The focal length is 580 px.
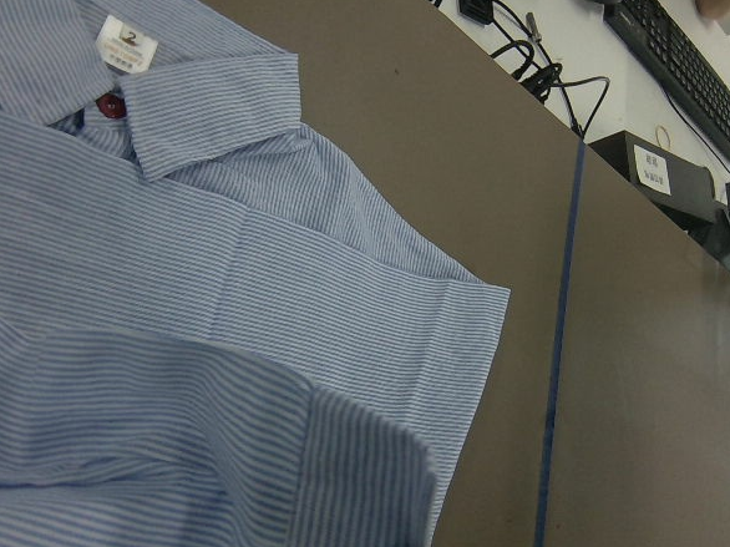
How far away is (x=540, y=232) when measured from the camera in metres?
0.48

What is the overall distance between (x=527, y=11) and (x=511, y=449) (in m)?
0.56

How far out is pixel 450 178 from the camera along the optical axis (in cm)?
42.2

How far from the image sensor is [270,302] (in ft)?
1.01

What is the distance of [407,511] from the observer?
16.5cm

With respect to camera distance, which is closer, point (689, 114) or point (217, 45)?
point (217, 45)

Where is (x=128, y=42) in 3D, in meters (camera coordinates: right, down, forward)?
(-0.118, -0.115, 0.291)

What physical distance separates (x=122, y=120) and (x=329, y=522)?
211 mm

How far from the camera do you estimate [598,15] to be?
84.0 centimetres

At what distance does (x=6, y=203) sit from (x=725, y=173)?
113.4 cm

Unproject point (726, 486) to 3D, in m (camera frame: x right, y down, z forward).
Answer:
(0.381, 0.224, 0.599)

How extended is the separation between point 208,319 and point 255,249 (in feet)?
0.15

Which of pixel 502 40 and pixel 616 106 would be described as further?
pixel 616 106

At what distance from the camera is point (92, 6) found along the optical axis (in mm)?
282

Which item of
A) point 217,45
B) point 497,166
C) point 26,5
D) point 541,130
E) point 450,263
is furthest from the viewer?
point 541,130

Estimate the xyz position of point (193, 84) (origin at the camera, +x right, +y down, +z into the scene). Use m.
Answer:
(-0.087, -0.096, 0.296)

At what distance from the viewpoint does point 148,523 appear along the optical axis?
214 mm

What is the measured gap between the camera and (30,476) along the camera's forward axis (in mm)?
222

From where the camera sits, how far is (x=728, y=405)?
63.8cm

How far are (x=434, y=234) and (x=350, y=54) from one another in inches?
5.22

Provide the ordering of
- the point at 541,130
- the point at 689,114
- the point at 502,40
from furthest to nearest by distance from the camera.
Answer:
the point at 689,114
the point at 502,40
the point at 541,130

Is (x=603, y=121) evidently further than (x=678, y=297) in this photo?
Yes

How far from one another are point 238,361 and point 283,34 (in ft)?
0.78
